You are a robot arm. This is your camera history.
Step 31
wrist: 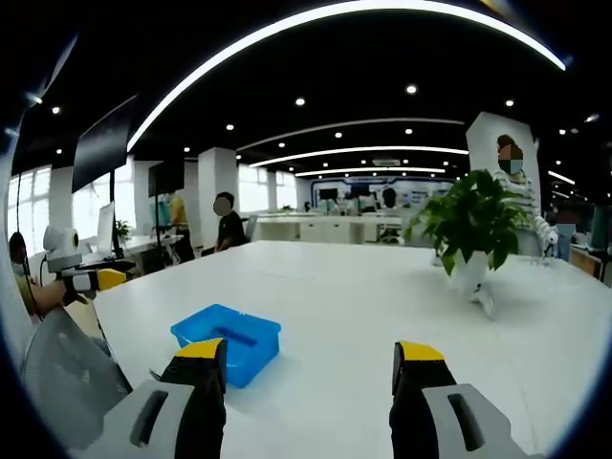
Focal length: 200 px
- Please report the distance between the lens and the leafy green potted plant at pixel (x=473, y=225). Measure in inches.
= 13.8
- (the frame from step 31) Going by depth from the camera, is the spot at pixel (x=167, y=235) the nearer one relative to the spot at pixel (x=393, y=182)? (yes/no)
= yes
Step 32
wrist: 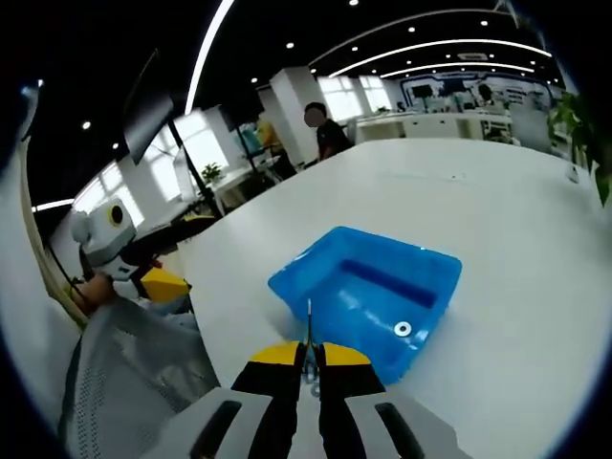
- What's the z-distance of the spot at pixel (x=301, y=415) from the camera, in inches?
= 5.1
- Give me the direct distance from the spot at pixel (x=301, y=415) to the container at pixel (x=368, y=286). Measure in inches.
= 6.3
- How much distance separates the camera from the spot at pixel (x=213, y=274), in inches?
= 15.4
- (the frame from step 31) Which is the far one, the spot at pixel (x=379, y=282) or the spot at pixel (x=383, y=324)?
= spot at pixel (x=379, y=282)
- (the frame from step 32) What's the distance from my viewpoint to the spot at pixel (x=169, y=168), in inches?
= 121.6
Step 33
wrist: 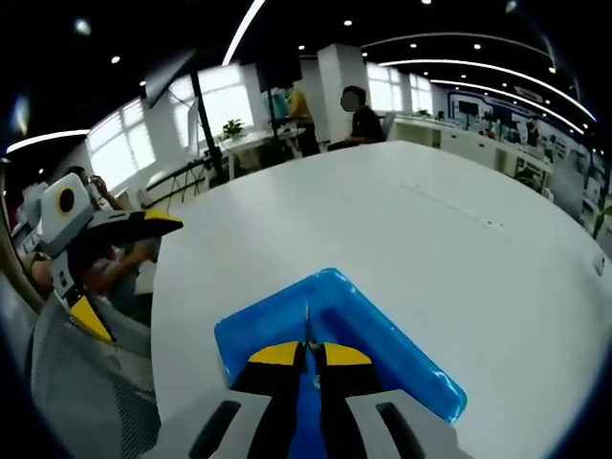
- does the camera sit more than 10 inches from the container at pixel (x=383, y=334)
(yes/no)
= no
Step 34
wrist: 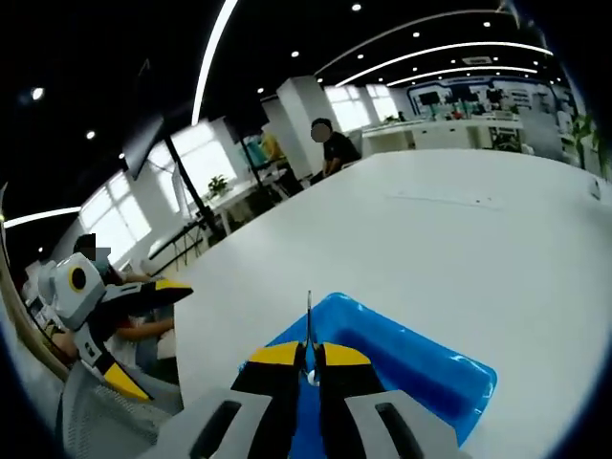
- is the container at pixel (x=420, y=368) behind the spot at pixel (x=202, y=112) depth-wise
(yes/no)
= no
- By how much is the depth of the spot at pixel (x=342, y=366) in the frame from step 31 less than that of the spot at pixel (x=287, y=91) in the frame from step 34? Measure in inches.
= 108.9
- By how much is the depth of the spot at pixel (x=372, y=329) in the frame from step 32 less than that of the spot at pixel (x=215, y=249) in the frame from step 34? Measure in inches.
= 18.1
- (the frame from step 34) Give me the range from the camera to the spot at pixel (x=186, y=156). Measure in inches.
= 127.5
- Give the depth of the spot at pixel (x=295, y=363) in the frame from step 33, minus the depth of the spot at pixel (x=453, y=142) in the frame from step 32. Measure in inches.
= -21.6
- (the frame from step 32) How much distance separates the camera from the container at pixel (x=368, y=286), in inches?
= 9.0
